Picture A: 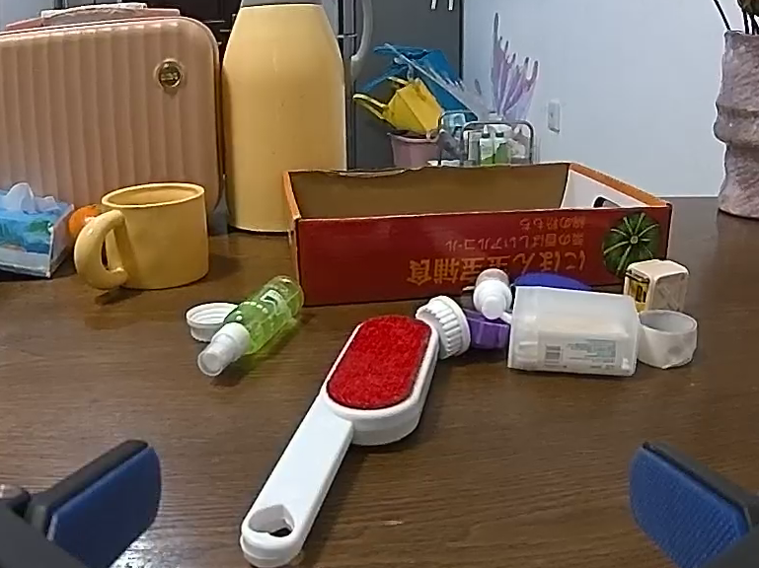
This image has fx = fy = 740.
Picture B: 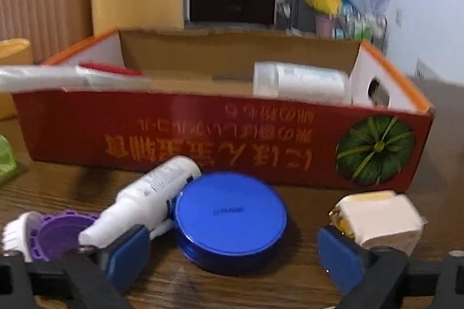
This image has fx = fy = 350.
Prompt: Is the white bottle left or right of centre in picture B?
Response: Left.

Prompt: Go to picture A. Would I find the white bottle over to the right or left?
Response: Right.

